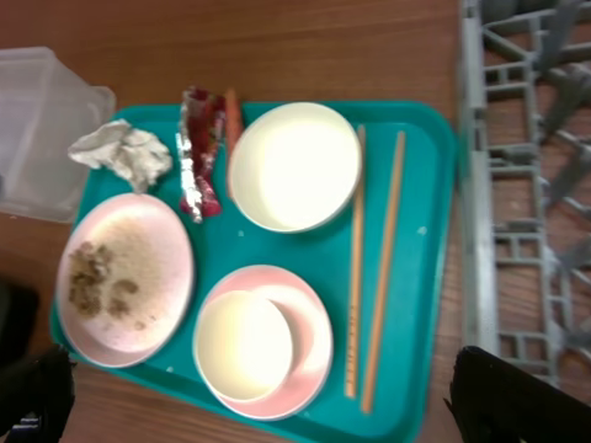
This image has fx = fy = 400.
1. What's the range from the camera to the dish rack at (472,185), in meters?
0.252 meters
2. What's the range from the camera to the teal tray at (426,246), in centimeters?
34.4 centimeters
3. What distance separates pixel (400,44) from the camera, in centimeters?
39.9 centimeters
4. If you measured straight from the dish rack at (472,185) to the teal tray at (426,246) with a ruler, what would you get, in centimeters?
10.2 centimeters
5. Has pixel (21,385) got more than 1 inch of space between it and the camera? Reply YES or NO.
YES
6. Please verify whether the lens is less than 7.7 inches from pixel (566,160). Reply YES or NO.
NO
